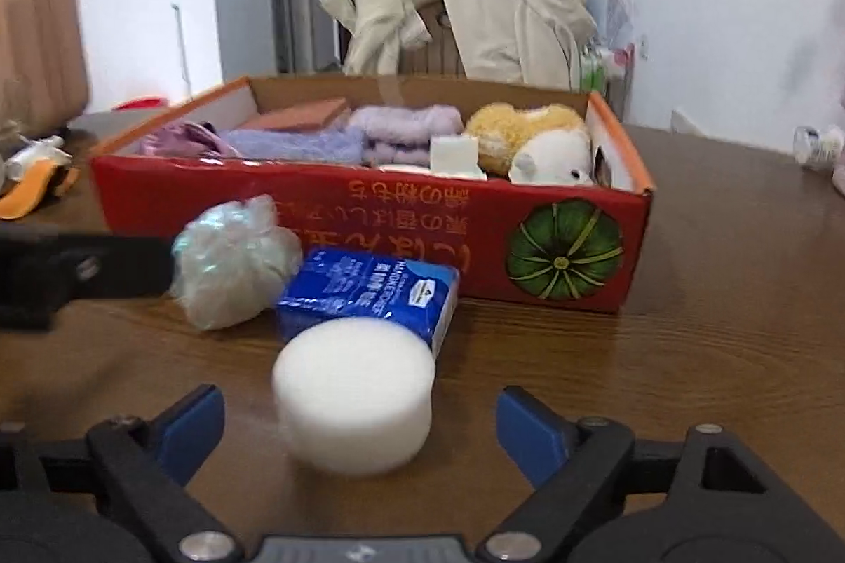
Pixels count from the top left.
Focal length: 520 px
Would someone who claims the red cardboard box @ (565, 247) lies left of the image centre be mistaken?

yes

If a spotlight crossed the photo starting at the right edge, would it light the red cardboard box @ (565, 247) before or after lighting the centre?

before

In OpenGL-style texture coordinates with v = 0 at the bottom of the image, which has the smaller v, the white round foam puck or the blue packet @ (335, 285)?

the white round foam puck

